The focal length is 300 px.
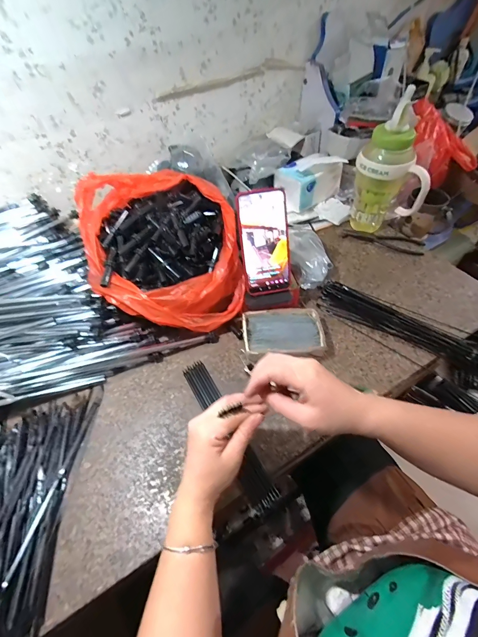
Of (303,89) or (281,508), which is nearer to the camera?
(303,89)

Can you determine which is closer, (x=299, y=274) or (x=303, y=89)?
(x=299, y=274)

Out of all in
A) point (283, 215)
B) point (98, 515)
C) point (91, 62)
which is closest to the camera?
point (98, 515)

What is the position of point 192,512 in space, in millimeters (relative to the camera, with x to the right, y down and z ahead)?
(-47, 195, 304)

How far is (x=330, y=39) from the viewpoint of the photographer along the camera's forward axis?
0.761m

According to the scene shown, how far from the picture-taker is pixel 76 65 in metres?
0.526

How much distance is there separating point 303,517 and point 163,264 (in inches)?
38.32

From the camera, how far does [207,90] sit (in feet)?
2.194

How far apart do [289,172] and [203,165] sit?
7.67 inches

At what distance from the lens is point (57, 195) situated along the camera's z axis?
0.648 meters

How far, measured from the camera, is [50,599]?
0.336 meters

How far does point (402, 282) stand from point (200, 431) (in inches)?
20.38

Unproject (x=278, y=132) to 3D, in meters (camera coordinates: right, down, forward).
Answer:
(0.107, -0.501, 0.812)

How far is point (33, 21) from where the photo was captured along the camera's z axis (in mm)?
466

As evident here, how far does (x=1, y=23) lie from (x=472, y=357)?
89.4 cm

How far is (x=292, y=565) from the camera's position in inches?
37.48

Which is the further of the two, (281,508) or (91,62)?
(281,508)

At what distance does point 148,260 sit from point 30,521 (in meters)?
0.388

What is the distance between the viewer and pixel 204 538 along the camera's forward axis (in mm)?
302

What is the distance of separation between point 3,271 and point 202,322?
389 millimetres

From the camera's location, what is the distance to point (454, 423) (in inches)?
12.46

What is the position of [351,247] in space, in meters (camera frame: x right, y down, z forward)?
(0.259, -0.164, 0.696)

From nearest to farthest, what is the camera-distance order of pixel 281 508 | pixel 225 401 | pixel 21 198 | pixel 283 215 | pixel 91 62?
pixel 225 401, pixel 283 215, pixel 91 62, pixel 21 198, pixel 281 508
